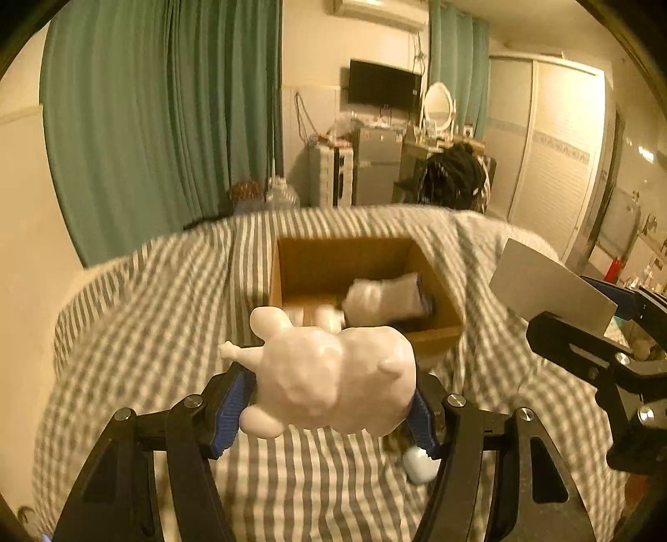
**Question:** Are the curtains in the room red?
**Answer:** No, they're green.

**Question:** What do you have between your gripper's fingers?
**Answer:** I'm holding a white, rounded, animal-shaped object that looks like a toy.

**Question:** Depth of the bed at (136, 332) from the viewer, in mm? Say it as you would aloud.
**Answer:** Two hundred thirty-seven millimetres.

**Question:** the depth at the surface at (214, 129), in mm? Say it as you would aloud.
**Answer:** One thousand seven hundred seventy-nine millimetres.

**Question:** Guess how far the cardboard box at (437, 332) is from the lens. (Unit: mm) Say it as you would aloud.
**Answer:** Two hundred fifty-eight millimetres.

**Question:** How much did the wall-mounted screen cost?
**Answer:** I can't tell from the photo.

